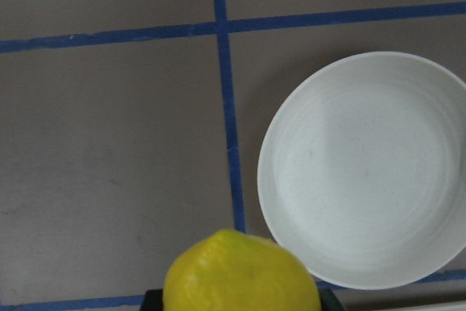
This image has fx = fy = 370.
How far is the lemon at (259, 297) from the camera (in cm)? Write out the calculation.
True size ~ 5.5 cm
Opposite edges: (163, 297), (318, 297)
Size in the image = 318 - 163 = 155 px
Distance = focal length * true size / size in the image = 370 * 5.5 / 155 = 13.1 cm
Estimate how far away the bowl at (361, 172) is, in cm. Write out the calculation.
True size ~ 19.8 cm
Opposite edges: (361, 54), (361, 288)
Size in the image = 288 - 54 = 234 px
Distance = focal length * true size / size in the image = 370 * 19.8 / 234 = 31.3 cm
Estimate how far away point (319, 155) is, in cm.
32.9
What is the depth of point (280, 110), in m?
0.299
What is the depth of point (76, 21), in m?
0.315
